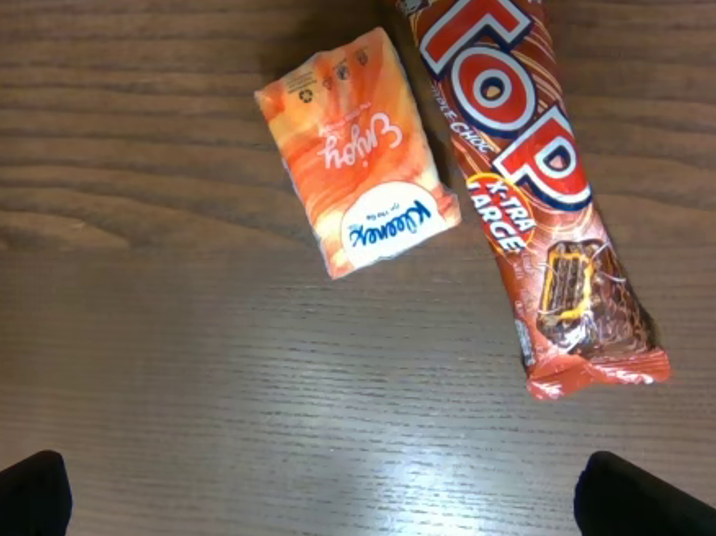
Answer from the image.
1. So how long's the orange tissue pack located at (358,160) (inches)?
Roughly 2.9 in.
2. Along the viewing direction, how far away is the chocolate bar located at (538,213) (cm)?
Roughly 18.8 cm.
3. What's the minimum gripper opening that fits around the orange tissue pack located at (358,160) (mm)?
Roughly 49 mm.
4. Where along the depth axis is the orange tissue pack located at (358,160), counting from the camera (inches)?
Roughly 7.2 in.
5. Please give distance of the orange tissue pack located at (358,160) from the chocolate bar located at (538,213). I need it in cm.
Roughly 6.7 cm.
